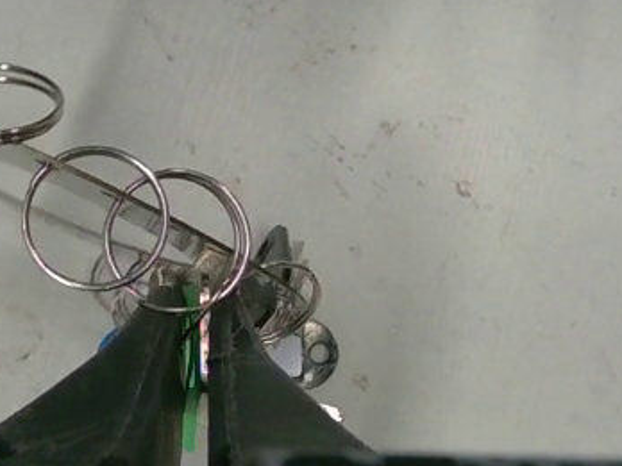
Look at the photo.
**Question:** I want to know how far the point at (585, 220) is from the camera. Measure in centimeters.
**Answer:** 28.3 cm.

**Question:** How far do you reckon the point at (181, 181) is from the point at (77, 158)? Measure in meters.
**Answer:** 0.035 m.

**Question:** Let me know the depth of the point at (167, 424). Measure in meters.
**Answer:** 0.101 m.

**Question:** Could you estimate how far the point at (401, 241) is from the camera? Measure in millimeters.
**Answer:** 267 mm.

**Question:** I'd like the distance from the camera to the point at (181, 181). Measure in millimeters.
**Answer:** 259 mm.

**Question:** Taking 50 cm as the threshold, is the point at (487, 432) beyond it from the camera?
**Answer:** No.

